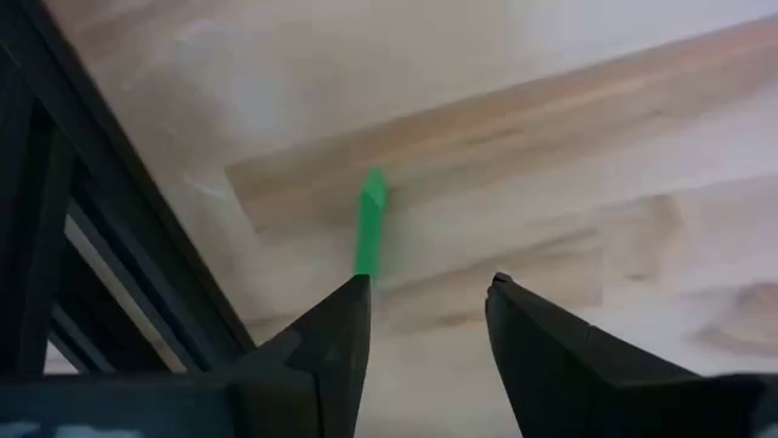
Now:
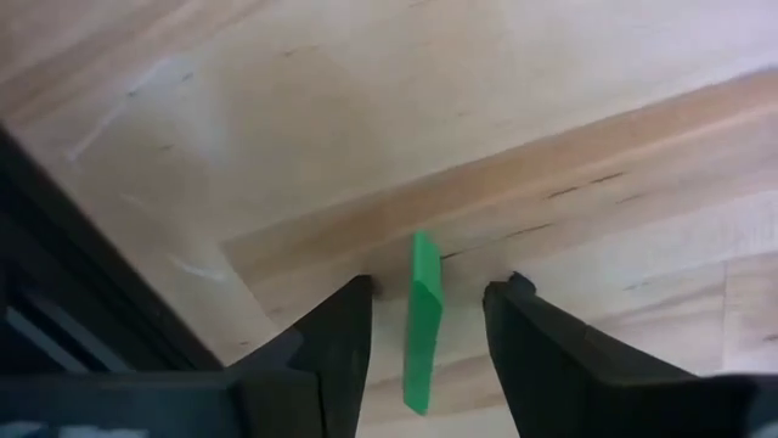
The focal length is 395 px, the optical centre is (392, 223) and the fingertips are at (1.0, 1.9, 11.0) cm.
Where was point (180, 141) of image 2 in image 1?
[204, 85]
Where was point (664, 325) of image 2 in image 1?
[552, 262]
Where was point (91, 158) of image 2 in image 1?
[139, 91]
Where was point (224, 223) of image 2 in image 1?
[230, 150]
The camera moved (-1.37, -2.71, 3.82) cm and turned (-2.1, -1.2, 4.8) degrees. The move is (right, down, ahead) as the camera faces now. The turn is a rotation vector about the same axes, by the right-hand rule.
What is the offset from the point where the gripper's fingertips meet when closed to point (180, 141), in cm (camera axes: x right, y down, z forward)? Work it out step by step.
In image 1: (204, 85)
Lens distortion: small
Without the rotation = (204, 85) rotated by (2.1, 1.2, -4.8) degrees = (200, 86)
Shift in y = 86 − 141 = -55 px
Pixels from centre = 86 − 223 = -137 px
Depth = (focal length × move down − pixels from centre × move ahead) / shift = (395 × (-2.71) − (-137) × 3.82) / (-55) = (-1070.45 − (-523.34)) / (-55) = -547.11 / (-55) = 9.9 cm
Right of the camera = (x − centre x) × depth / focal length = (180 − 392) × 9.9 / 395 = -5.3 cm
Down from the camera = (y − centre y) × depth / focal length = (141 − 223) × 9.9 / 395 = -2.1 cm
Offset = (right, down, depth) − fingertips = (-5.3, -2.1, 9.9) − (1.0, 1.9, 11.0) = (-6.3, -4.0, -1.1) cm
Between the fingers? no
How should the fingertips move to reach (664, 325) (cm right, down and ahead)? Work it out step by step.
In image 1: (552, 262)
Lens distortion: small
Without the rotation = (552, 262) rotated by (2.1, 1.2, -4.8) degrees = (563, 234)
Shift in x = 563 − 664 = -101 px
Pixels from centre = 563 − 392 = 171 px
Depth = (focal length × move right − pixels from centre × move ahead) / shift = (395 × (-1.37) − 171 × 3.82) / (-101) = (-541.15 − 653.22) / (-101) = -1194.37 / (-101) = 11.8 cm
Right of the camera = (x − centre x) × depth / focal length = (664 − 392) × 11.8 / 395 = 8.1 cm
Down from the camera = (y − centre y) × depth / focal length = (325 − 223) × 11.8 / 395 = 3.0 cm
Offset = (right, down, depth) − fingertips = (8.1, 3.0, 11.8) − (1.0, 1.9, 11.0) = (7.1, 1.1, 0.8) cm
Between the fingers? no
